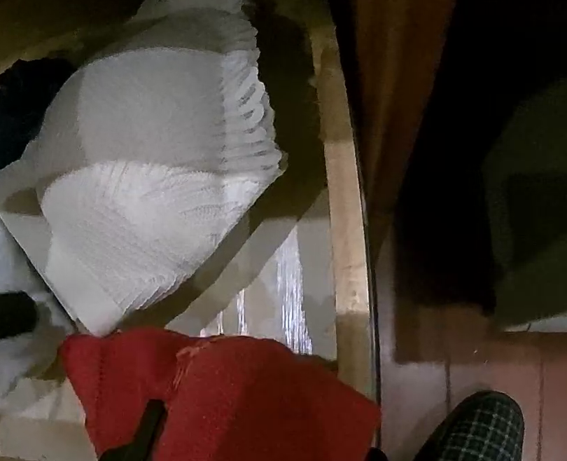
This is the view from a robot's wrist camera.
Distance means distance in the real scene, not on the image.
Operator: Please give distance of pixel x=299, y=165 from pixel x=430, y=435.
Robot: about 33.6 cm
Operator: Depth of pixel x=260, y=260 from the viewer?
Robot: about 19.9 cm
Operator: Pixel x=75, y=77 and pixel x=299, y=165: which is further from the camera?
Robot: pixel x=299, y=165
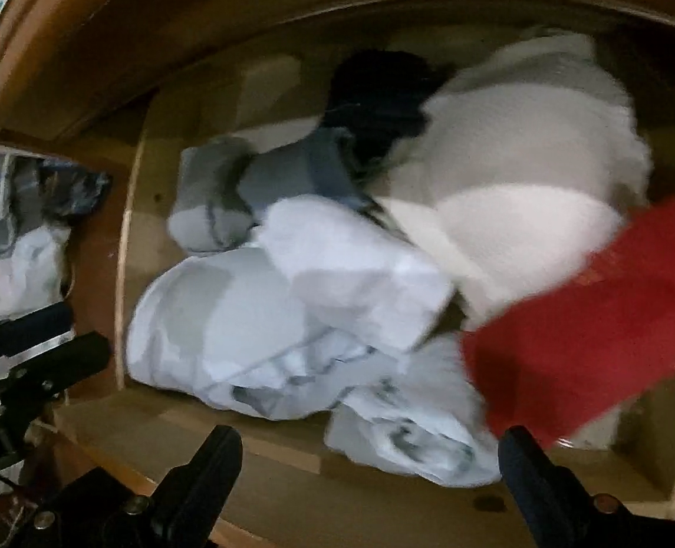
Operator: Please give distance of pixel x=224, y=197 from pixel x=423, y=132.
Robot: about 12.8 cm
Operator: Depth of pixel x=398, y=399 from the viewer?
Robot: about 14.3 cm
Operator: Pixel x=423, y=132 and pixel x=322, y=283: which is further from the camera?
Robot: pixel x=423, y=132
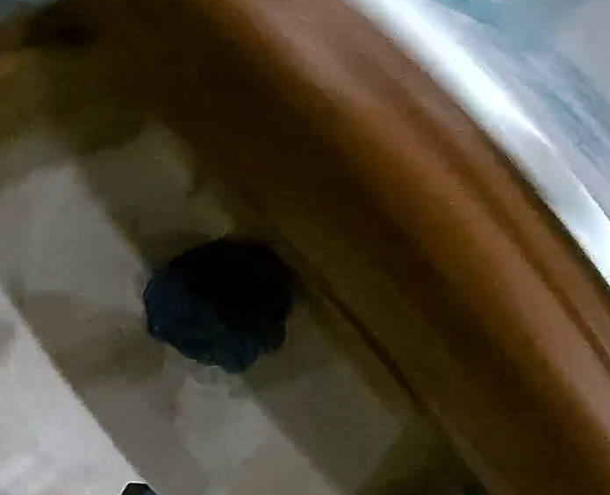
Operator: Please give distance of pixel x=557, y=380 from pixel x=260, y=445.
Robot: about 21.1 cm
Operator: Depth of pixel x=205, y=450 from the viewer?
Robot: about 27.1 cm
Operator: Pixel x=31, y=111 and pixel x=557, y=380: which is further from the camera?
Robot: pixel x=31, y=111
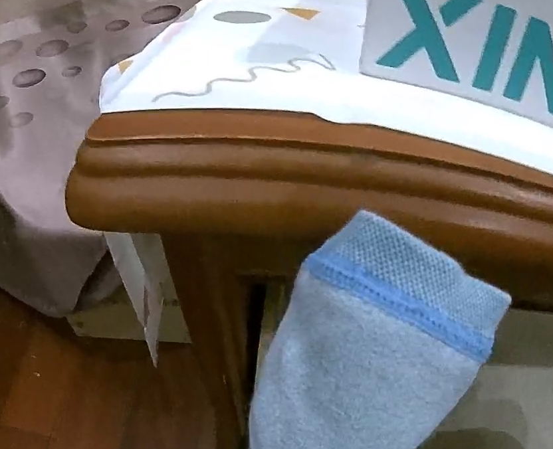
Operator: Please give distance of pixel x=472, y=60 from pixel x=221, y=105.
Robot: about 9.2 cm
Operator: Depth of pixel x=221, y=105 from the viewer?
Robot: about 12.2 cm
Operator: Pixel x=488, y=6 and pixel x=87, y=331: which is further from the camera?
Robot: pixel x=87, y=331
